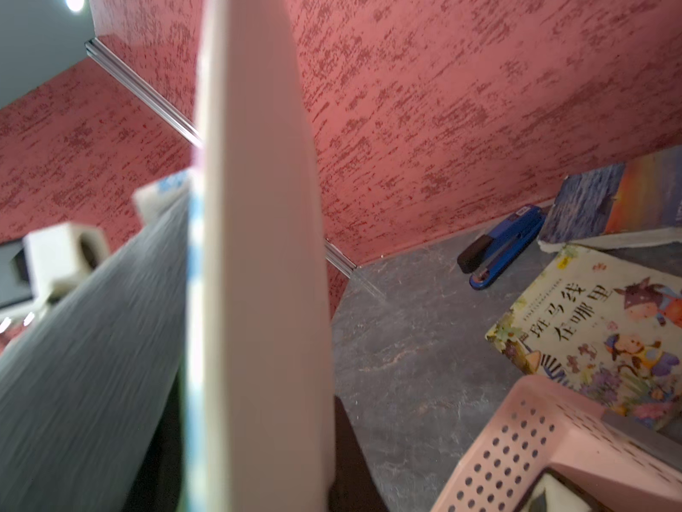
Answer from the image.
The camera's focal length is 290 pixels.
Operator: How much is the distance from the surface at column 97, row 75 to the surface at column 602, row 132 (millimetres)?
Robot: 1081
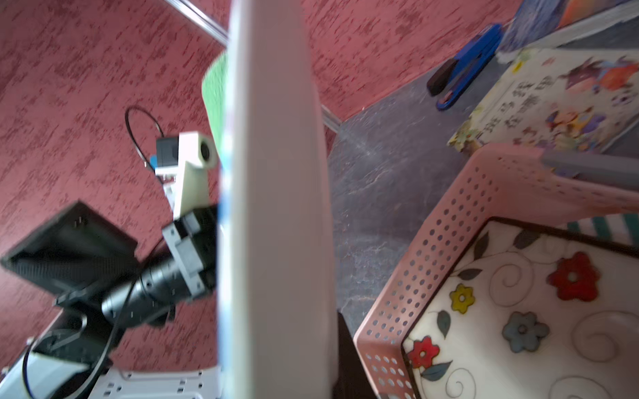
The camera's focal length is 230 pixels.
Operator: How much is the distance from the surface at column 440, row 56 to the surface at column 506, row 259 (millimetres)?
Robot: 506
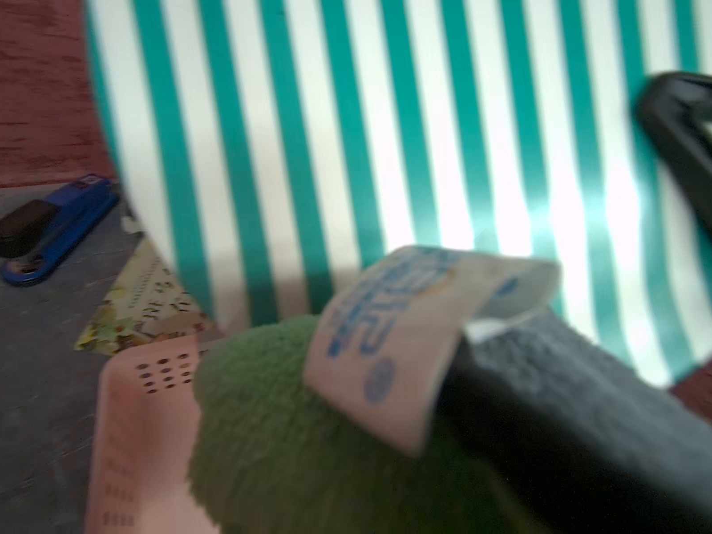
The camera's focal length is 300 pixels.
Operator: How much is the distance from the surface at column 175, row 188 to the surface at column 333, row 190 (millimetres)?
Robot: 53
